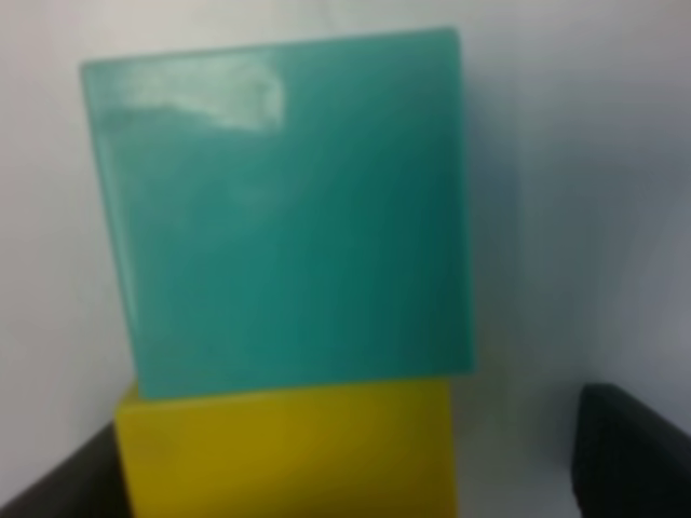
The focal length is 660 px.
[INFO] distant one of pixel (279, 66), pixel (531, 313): Pixel (531, 313)
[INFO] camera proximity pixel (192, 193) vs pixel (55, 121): Pixel (192, 193)
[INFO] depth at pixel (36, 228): 10.9 centimeters
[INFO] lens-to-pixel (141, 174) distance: 7.8 centimeters
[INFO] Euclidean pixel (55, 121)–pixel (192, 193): 4.1 centimeters
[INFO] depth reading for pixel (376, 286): 8.3 centimeters
